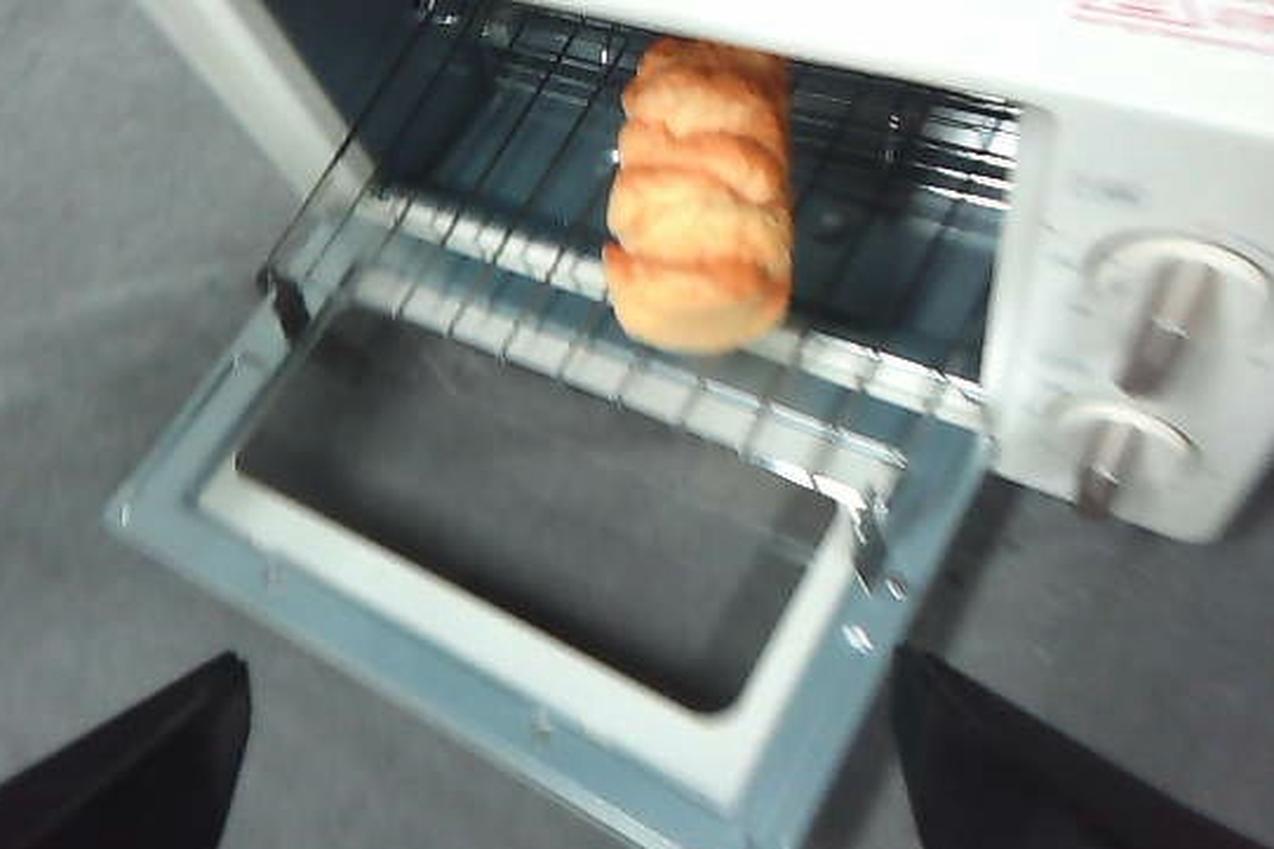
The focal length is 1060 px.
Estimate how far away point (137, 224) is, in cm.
55.8
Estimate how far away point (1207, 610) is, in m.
0.34
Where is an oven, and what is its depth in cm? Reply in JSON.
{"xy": [635, 567], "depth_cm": 40.0}
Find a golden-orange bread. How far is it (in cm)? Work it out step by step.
Position in the image: (734, 161)
Endpoints: (622, 135), (785, 179)
Apparent span = √((785 − 622)² + (179 − 135)²) = 169 px
True span ≈ 5.3 cm
Depth = focal length × true span ÷ apparent span = 1060 × 5.3 ÷ 169 = 33.2 cm
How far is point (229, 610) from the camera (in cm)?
44.3
